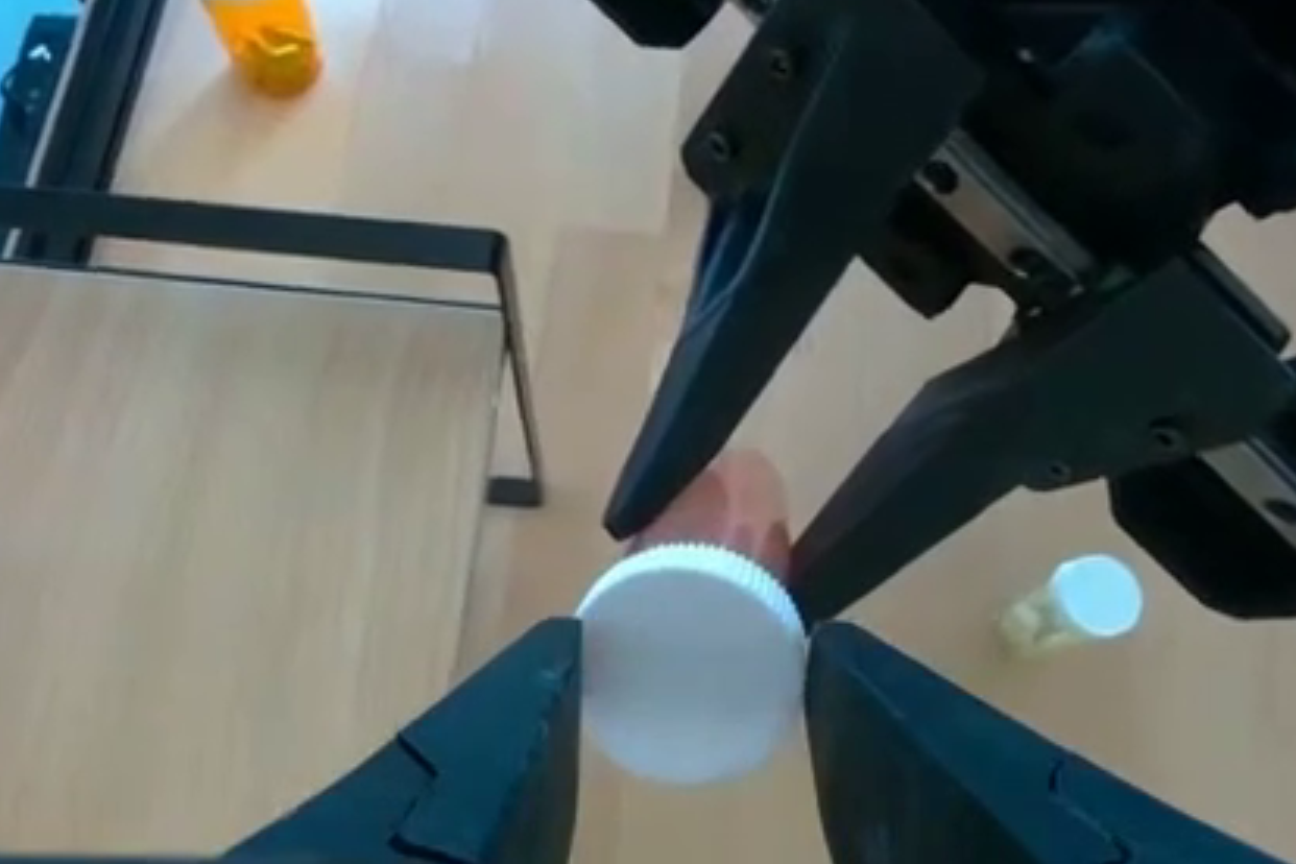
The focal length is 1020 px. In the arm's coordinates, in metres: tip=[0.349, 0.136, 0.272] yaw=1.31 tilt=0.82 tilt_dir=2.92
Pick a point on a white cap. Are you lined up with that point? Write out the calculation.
White cap: at (690, 662)
Spot straight below the gripper: (700, 668)
Gap right in the picture ~ -0.001 m
Gap up in the picture ~ 0.001 m
Picture right, in the arm's axes = (cos(yaw), sin(yaw)) = (cos(1.31), sin(1.31)) = (0.258, 0.966)
Picture up, in the arm's axes = (-sin(yaw), cos(yaw)) = (-0.966, 0.258)
Move = gap right * picture right + gap up * picture up = -0.001 * (0.258, 0.966) + 0.001 * (-0.966, 0.258) = (-0.001, -0.001) m
New position = tip + move = (0.349, 0.136) + (-0.001, -0.001) = (0.348, 0.135) m
Distance to move = sqrt((-0.001)**2 + (-0.001)**2) = 0.001 m
Lined up (within 0.02 m)? 0.001 < 0.02, so yes
